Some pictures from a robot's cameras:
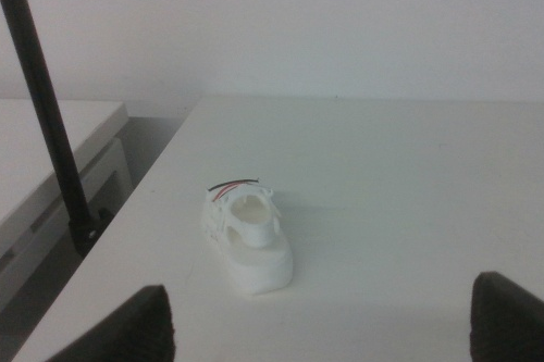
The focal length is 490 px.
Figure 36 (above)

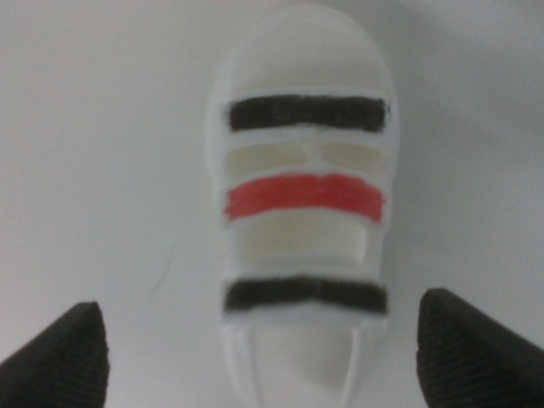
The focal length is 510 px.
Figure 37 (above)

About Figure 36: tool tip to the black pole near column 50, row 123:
39.6 centimeters
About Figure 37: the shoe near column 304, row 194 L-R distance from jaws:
0.7 centimeters to the right
